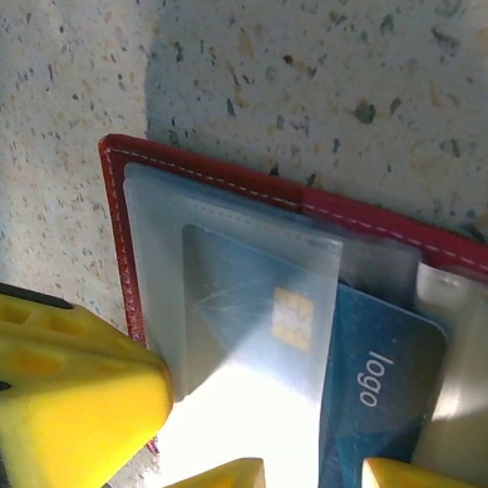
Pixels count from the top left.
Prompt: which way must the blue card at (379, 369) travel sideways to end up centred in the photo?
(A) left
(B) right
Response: (A) left

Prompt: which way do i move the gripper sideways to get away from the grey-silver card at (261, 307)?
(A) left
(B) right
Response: (B) right

